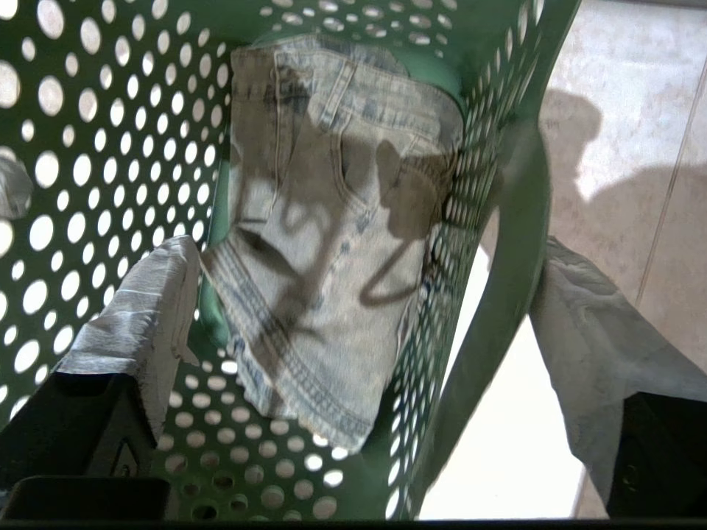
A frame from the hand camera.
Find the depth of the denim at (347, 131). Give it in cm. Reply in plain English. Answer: In camera coordinates, the denim at (347, 131) has a depth of 39.0 centimetres.
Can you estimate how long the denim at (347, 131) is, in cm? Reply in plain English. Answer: In real life, the denim at (347, 131) is about 31.5 centimetres long.
